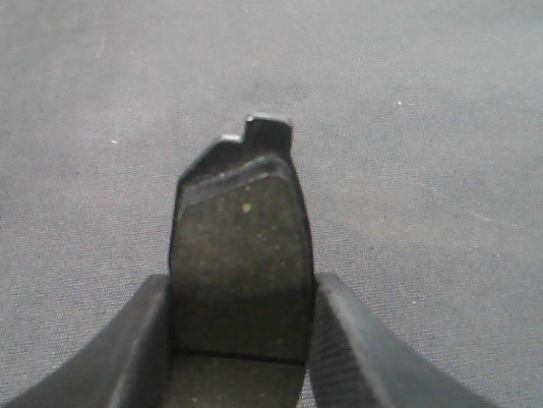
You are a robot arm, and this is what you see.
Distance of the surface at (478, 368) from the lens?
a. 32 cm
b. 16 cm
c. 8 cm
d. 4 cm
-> a.
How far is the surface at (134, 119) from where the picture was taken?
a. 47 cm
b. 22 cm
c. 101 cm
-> a.
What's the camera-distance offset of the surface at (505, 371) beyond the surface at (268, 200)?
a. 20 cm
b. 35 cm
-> a.
